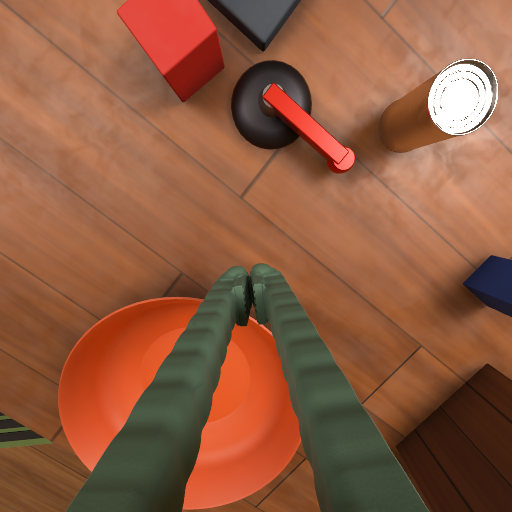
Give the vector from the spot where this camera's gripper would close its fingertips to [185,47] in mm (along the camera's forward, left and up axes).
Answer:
(-5, 55, 205)

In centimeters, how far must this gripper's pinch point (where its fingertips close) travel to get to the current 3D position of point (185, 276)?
14.0

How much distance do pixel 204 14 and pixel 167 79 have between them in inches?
2.30

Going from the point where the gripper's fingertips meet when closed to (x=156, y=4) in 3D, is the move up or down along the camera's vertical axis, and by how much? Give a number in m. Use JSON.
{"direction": "up", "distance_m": 0.235}

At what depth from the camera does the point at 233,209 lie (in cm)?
32.5

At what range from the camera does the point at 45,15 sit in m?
0.280

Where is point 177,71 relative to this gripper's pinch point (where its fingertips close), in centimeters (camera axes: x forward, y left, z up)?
(0.8, 6.6, 19.3)

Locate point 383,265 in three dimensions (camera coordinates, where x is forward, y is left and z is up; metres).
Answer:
(0.342, -0.163, -0.012)

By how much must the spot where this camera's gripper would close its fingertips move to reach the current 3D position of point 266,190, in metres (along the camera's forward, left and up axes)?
(0.089, -0.017, 0.107)

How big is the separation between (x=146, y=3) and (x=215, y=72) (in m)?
0.082

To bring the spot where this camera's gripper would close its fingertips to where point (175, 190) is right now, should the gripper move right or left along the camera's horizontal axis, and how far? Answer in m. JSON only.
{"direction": "left", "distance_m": 0.091}

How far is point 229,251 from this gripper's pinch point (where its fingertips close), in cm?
11.3

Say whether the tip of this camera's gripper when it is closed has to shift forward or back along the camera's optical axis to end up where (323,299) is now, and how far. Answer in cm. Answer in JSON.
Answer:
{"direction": "forward", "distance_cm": 11.9}

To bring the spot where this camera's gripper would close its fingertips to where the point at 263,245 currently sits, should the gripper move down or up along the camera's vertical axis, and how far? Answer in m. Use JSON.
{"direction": "up", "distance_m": 0.042}

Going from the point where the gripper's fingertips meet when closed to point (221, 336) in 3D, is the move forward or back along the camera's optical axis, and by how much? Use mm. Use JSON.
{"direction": "back", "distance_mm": 84}

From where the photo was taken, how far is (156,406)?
8.8cm

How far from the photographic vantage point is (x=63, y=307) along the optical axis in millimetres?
349

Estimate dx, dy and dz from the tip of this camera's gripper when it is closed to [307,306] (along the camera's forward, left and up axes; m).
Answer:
(0.121, -0.072, -0.038)

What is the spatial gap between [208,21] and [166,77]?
5.6 centimetres

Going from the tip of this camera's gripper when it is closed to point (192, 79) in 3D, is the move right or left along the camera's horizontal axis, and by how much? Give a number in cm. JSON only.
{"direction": "left", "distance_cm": 5.9}
